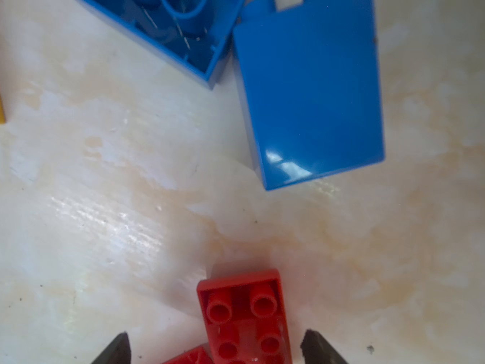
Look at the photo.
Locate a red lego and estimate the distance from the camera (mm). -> x=247, y=346, 97 mm
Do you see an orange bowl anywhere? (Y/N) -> N
